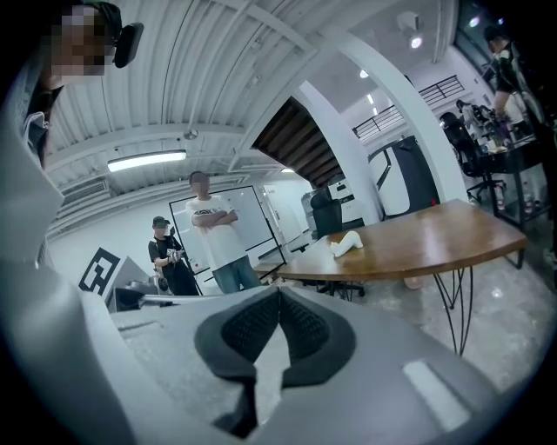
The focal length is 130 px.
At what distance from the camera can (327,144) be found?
2497mm

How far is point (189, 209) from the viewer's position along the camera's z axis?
1138mm

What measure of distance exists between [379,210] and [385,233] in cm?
174.3

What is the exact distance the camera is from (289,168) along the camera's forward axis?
3253mm

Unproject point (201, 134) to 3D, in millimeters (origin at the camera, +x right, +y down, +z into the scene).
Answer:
(-1292, -1447, 1752)

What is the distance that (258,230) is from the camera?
1930 mm

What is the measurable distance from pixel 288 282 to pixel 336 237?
1756mm

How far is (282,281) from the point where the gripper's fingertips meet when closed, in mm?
2637

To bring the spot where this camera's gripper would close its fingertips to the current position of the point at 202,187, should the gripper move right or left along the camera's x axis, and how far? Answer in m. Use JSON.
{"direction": "left", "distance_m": 0.797}

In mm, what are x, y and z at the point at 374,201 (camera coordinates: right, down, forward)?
(1492, -320, 1791)

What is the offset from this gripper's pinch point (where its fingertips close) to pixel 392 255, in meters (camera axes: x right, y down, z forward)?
(0.405, 0.069, 0.267)

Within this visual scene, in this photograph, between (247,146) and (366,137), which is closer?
(247,146)

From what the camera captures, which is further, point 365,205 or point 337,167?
point 337,167

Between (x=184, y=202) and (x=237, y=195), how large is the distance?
28.33 inches

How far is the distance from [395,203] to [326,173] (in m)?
2.354

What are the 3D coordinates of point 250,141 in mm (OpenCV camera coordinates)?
(-571, -1567, 2297)

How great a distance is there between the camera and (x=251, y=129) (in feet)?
6.604

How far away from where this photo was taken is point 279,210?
4.443 m

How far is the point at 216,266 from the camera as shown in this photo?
111.3 cm

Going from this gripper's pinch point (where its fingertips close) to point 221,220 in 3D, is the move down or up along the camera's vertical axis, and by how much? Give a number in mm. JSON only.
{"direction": "up", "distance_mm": 65}

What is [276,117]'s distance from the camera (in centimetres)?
207.6

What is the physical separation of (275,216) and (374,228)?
3.617m

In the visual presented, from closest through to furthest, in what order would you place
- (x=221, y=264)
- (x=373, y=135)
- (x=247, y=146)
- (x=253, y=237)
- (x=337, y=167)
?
(x=221, y=264) → (x=253, y=237) → (x=247, y=146) → (x=337, y=167) → (x=373, y=135)

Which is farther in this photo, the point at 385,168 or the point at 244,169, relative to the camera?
the point at 244,169

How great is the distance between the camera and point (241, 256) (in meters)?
1.284

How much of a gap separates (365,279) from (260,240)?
1646mm

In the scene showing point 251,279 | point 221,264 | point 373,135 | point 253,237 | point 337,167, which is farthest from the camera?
point 373,135
